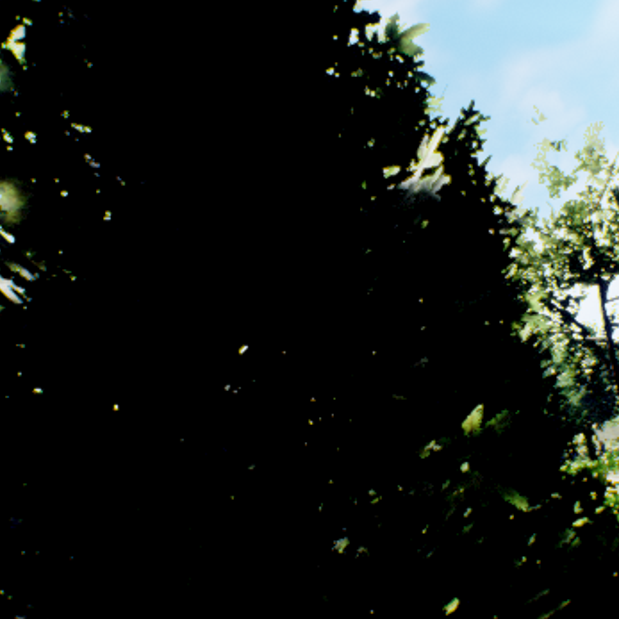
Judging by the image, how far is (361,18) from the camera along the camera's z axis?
271cm

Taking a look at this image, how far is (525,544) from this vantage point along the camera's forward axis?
206 cm

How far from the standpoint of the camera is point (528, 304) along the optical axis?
8.54 meters

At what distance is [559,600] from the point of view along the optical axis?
5295 mm

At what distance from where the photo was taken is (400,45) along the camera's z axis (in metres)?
3.48
